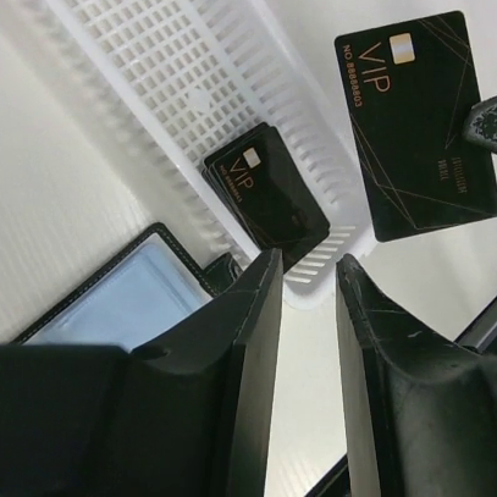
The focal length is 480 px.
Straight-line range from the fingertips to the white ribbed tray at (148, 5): 214 millimetres.
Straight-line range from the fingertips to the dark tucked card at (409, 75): 91 millimetres.
